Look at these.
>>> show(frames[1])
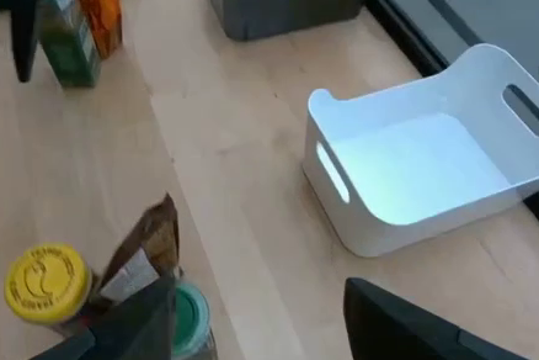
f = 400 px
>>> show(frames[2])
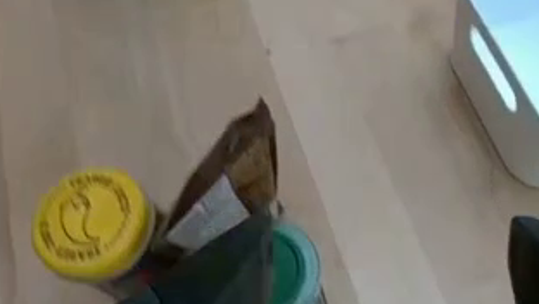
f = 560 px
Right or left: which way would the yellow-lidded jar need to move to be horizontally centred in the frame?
Right.

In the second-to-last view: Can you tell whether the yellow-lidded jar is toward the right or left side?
Left.

